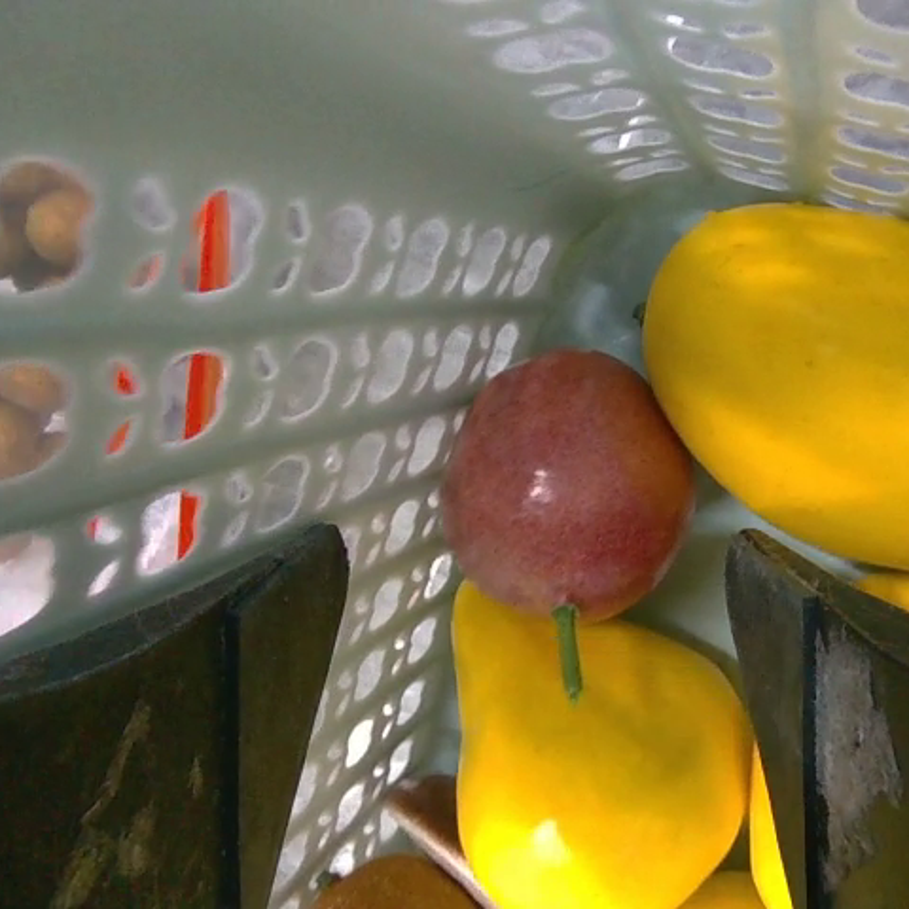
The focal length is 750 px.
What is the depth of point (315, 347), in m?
0.124
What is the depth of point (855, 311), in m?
0.132
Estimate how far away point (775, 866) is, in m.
0.144
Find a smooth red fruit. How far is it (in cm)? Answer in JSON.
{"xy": [569, 497], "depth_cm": 15.1}
